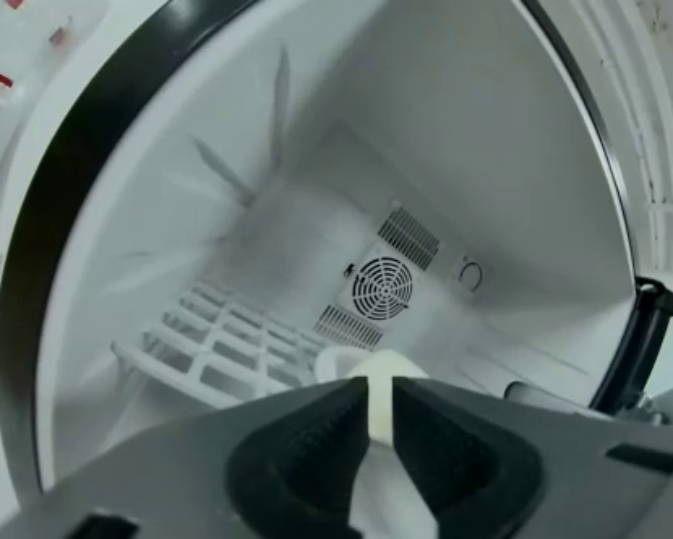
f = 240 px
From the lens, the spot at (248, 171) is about 13.7 cm away.
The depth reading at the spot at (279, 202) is 25.1 cm.
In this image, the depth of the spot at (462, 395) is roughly 7.7 cm.
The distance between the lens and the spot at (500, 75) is 9.9 cm.
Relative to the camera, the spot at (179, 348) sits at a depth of 11.7 cm.
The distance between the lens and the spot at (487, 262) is 32.9 cm.
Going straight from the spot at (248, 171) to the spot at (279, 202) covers 11.4 cm.
